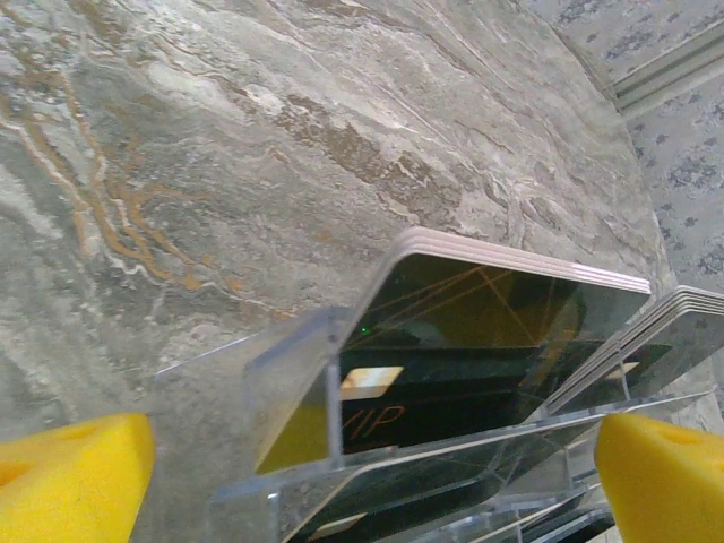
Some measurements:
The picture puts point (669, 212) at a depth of 56 cm.
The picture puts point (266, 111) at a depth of 19 cm.
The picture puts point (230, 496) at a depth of 14 cm.
